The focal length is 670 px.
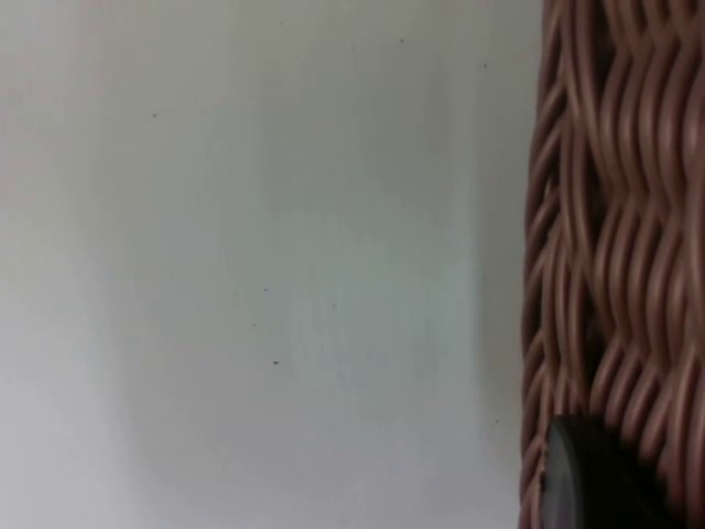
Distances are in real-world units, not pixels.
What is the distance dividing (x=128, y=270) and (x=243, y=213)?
0.04 m

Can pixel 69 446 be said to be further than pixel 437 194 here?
No

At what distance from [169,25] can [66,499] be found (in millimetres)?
149

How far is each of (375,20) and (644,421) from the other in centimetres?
14.8

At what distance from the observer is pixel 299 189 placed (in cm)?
21.9

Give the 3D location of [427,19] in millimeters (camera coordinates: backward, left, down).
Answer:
(-221, -23, -84)

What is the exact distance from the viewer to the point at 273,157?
0.21m

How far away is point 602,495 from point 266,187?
0.14 metres

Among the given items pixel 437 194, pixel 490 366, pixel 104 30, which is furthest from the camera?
pixel 490 366

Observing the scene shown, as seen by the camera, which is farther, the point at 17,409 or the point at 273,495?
the point at 273,495

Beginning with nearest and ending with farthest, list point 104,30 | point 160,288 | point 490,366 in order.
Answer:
point 104,30
point 160,288
point 490,366

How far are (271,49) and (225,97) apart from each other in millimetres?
21

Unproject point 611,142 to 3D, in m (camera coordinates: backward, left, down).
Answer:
(-0.148, -0.055, -0.029)

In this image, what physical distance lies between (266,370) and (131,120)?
3.56 inches

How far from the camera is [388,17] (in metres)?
0.22

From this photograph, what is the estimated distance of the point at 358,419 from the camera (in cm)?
24.6

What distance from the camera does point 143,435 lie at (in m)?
0.22

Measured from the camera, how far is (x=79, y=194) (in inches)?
7.75

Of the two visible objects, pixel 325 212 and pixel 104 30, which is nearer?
pixel 104 30

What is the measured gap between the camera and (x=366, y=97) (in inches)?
8.68

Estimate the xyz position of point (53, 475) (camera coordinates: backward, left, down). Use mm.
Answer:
(-212, 94, 62)

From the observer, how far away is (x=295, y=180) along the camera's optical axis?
218 mm

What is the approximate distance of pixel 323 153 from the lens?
21.9cm
